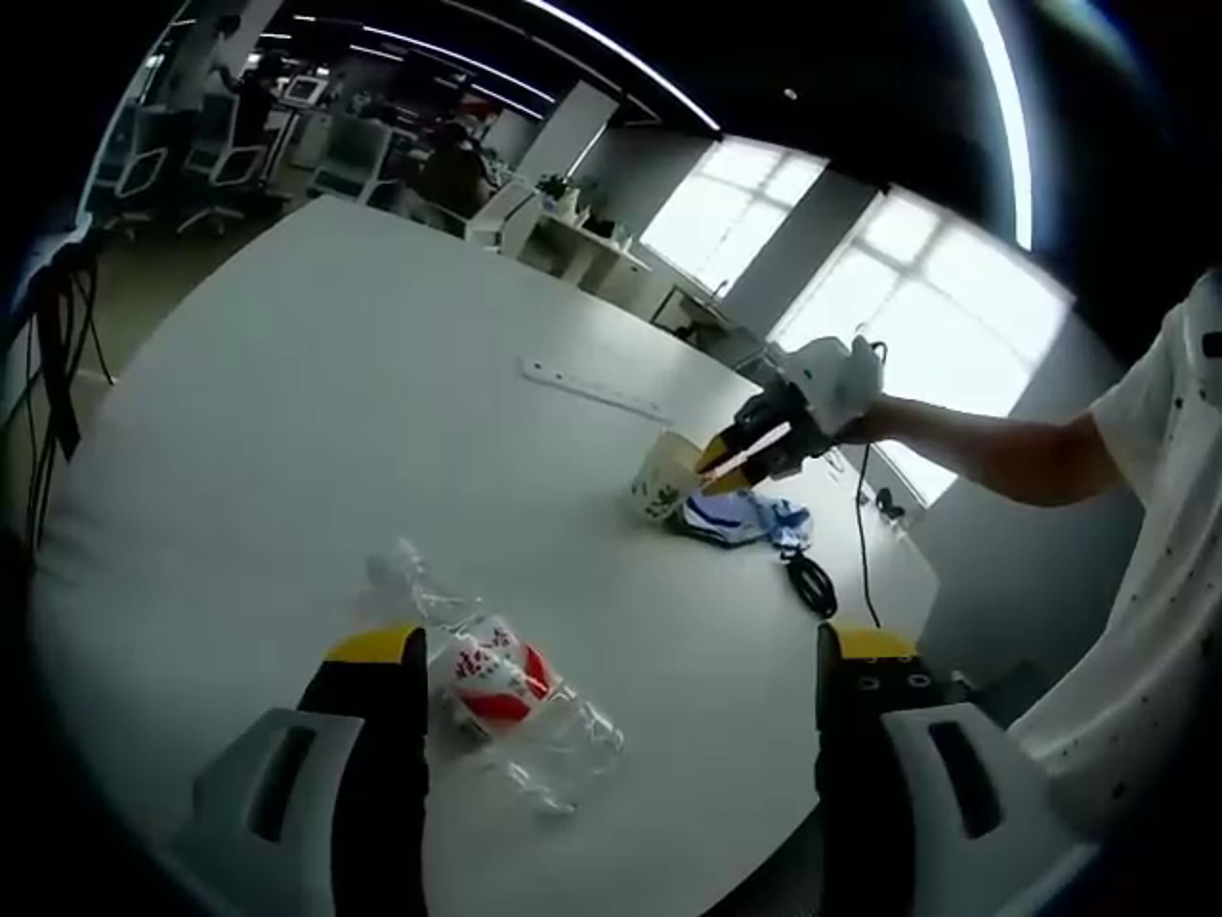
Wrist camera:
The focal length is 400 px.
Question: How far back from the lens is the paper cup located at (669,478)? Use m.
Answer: About 0.385 m

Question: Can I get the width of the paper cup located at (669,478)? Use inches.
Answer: About 2.2 in

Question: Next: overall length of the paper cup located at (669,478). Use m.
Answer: About 0.090 m

